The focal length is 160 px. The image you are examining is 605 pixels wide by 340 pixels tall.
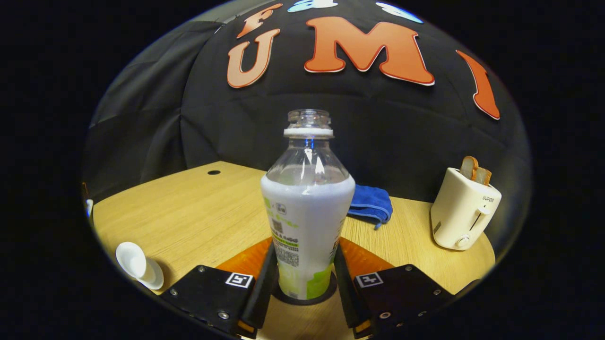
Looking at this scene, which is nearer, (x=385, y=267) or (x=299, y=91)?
(x=385, y=267)

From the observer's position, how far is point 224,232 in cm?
22.1

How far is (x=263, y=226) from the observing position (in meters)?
0.25

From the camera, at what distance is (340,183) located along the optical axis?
77 millimetres

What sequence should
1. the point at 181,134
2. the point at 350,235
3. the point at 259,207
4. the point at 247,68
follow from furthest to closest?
the point at 181,134 → the point at 247,68 → the point at 259,207 → the point at 350,235

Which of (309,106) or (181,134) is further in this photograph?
(181,134)

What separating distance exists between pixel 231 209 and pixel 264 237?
11.7 centimetres

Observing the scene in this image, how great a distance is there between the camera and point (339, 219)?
81 mm

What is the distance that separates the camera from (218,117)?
498mm

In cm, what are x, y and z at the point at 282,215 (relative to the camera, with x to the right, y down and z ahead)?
(-1.1, 2.4, 7.5)

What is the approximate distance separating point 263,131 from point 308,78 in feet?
0.80

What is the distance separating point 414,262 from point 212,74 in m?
0.88

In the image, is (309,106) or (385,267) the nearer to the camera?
(385,267)

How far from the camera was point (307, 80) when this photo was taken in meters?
0.33

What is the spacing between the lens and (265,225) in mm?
256

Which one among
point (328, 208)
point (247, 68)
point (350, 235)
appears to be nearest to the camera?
point (328, 208)

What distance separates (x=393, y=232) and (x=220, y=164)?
0.65m

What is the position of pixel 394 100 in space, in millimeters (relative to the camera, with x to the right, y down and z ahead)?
(202, -186, 258)

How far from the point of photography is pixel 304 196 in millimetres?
68

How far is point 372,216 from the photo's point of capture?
0.26 metres

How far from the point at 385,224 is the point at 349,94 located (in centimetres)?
34.0

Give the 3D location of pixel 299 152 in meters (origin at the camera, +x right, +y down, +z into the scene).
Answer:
(-0.002, -0.013, 0.084)

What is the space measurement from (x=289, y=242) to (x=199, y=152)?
730 mm
